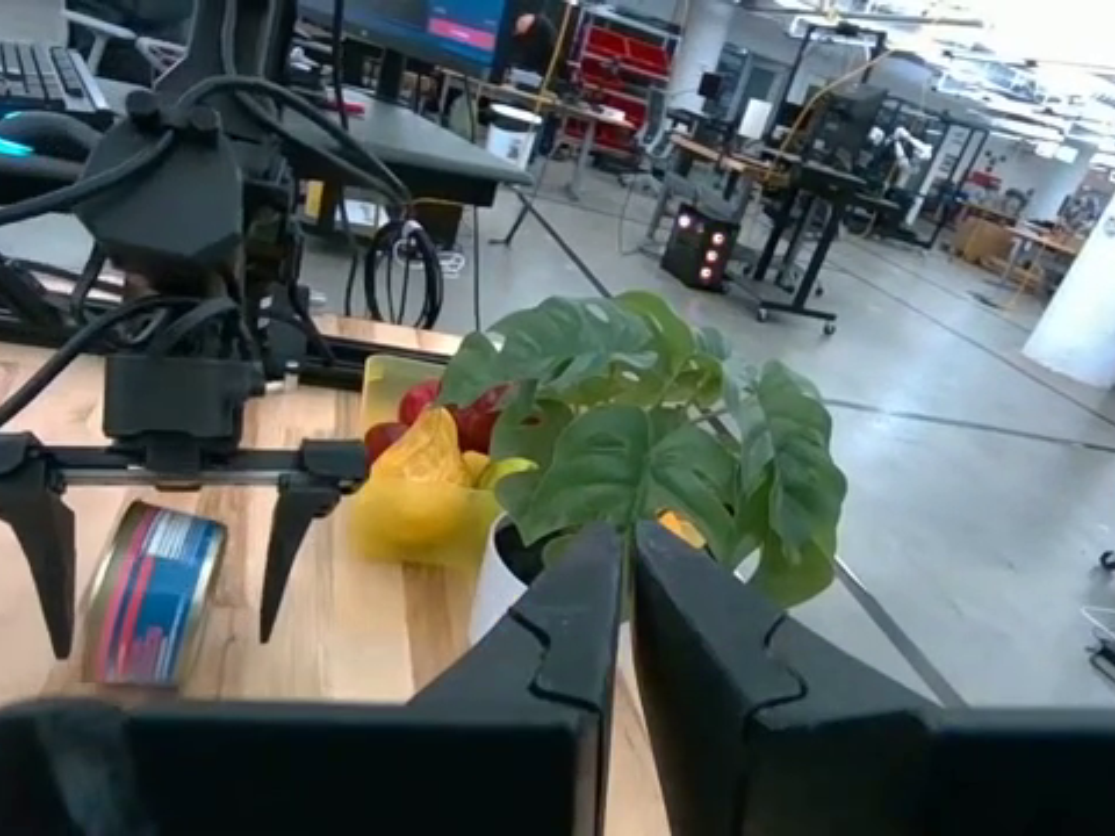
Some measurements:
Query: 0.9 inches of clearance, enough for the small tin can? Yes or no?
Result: No
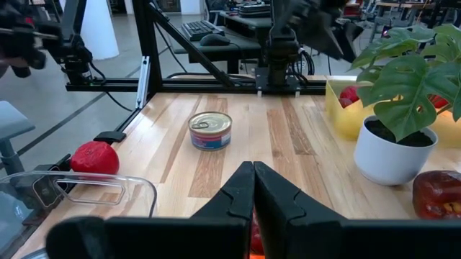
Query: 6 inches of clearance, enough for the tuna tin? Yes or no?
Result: Yes
